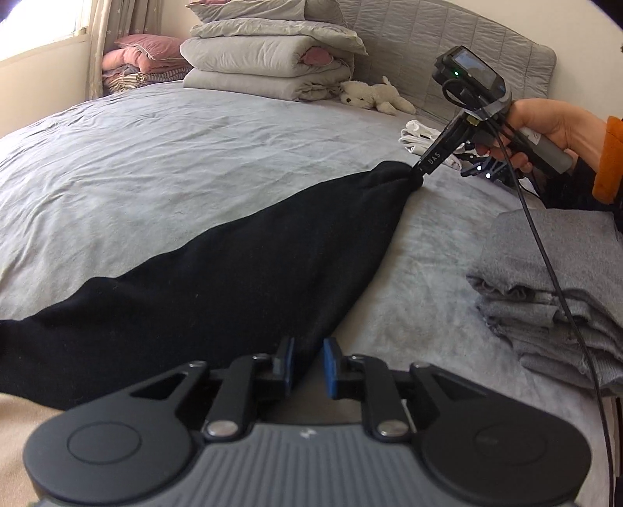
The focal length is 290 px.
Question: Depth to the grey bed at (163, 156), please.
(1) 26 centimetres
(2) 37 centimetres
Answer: (2)

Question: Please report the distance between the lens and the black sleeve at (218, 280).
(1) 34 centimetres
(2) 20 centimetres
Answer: (2)

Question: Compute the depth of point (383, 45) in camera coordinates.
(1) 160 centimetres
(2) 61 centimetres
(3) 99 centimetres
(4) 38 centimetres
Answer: (3)

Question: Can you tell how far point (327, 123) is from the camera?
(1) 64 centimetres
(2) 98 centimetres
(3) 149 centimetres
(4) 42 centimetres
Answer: (1)

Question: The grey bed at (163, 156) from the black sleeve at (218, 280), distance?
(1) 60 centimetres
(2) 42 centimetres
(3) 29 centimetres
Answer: (3)

